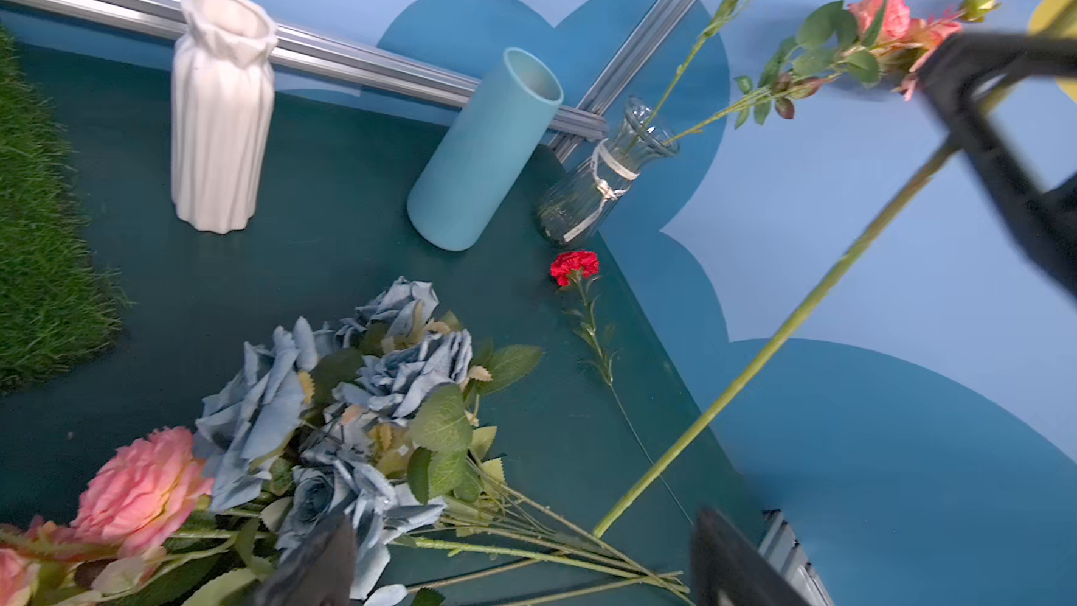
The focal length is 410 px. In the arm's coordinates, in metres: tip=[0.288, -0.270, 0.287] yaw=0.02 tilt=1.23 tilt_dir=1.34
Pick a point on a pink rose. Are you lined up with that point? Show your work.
Pink rose: pixel (143, 493)
Going straight down, the gripper lands at: (292, 595)
Error right in the image ≈ -0.094 m
Error up in the image ≈ 0.034 m
Image right, in the arm's axes = (cos(yaw), sin(yaw)) = (cos(0.02), sin(0.02)) = (1.000, 0.020)
Image up, in the arm's axes = (-sin(yaw), cos(yaw)) = (-0.020, 1.000)
Move = error right * image right + error up * image up = -0.094 * (1.000, 0.020) + 0.034 * (-0.020, 1.000) = (-0.095, 0.032) m
Target = tip + move = (0.288, -0.270) + (-0.095, 0.032) = (0.193, -0.238) m
Distance to move = sqrt((-0.095)^2 + 0.032^2) = 0.100 m
Lined up (within 0.02 m)? 0.100 >= 0.02, so no
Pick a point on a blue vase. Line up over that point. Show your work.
Blue vase: pixel (491, 139)
Going straight down, the gripper lands at: (292, 595)
Error right in the image ≈ 0.044 m
Error up in the image ≈ 0.327 m
Image right, in the arm's axes = (cos(yaw), sin(yaw)) = (cos(0.02), sin(0.02)) = (1.000, 0.020)
Image up, in the arm's axes = (-sin(yaw), cos(yaw)) = (-0.020, 1.000)
Move = error right * image right + error up * image up = 0.044 * (1.000, 0.020) + 0.327 * (-0.020, 1.000) = (0.037, 0.328) m
Target = tip + move = (0.288, -0.270) + (0.037, 0.328) = (0.325, 0.058) m
Distance to move = sqrt(0.037^2 + 0.328^2) = 0.330 m
Already lined up (within 0.02 m)? 0.330 >= 0.02, so no
